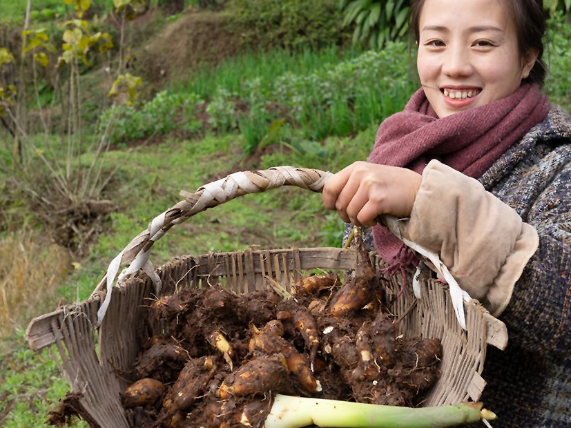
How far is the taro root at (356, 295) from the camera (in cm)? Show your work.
Opposite edges: (329, 313), (377, 278)
Actual span ≈ 13.1 cm
Apparent span = √((377 − 329)² + (313 − 278)²) = 59 px
Focal length ≈ 690 px
Distance = focal length × actual span / apparent span = 690 × 13.1 / 59 = 153.2 cm
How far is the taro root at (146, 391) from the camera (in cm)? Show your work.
Opposite edges: (121, 396), (165, 388)
Actual span ≈ 8.7 cm
Apparent span = √((165 − 121)² + (396 − 388)²) = 45 px
Distance = focal length × actual span / apparent span = 690 × 8.7 / 45 = 133.4 cm
